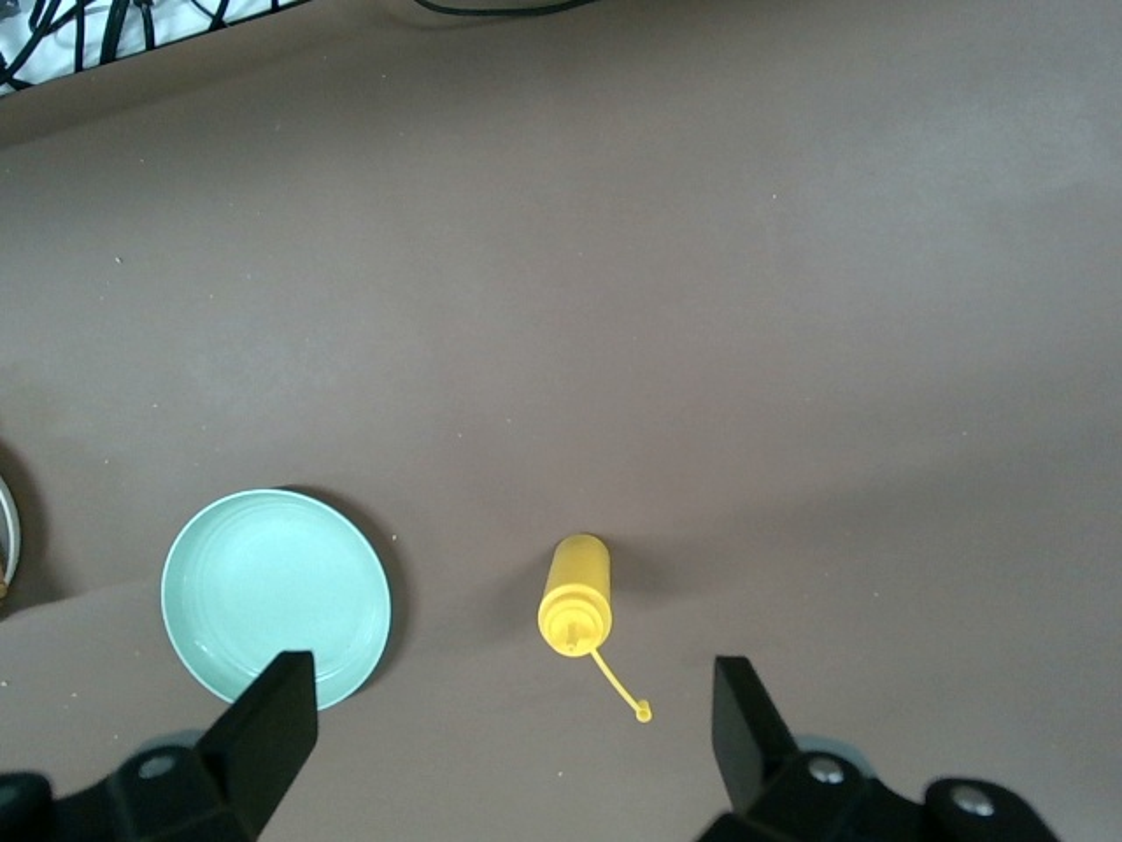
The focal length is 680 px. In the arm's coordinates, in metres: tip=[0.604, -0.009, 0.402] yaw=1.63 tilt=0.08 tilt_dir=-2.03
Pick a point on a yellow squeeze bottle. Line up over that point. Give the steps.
Yellow squeeze bottle: at (574, 613)
Spot straight below the gripper: (582, 458)
Offset right in the image ~ -0.002 m
Offset up in the image ~ -0.079 m
Image right, in the arm's axes = (cos(yaw), sin(yaw)) = (cos(1.63), sin(1.63)) = (-0.059, 0.998)
Image up, in the arm's axes = (-sin(yaw), cos(yaw)) = (-0.998, -0.059)
Move = offset right * image right + offset up * image up = -0.002 * (-0.059, 0.998) + (-0.079) * (-0.998, -0.059) = (0.079, 0.003) m
Target = tip + move = (0.604, -0.009) + (0.079, 0.003) = (0.683, -0.006) m
Distance to move = sqrt(0.079**2 + 0.003**2) = 0.079 m
Lined up before moving (within 0.02 m)? 0.079 >= 0.02, so no
